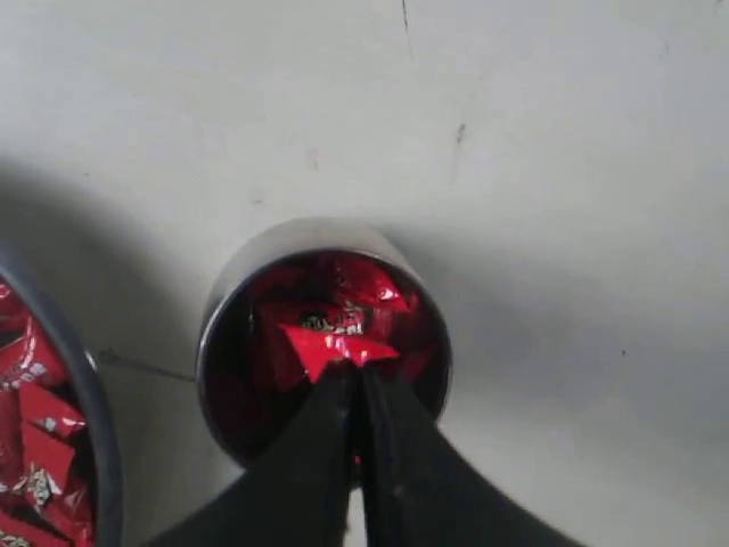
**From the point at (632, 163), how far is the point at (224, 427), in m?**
0.186 m

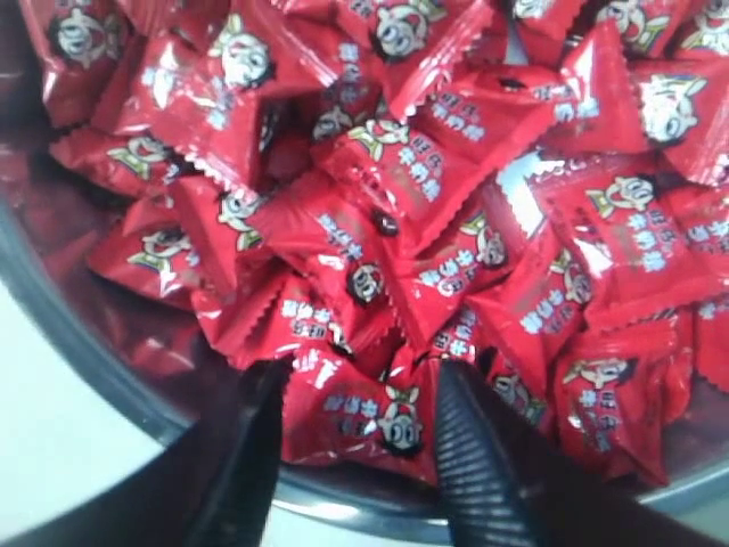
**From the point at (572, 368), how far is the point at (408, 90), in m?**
0.077 m

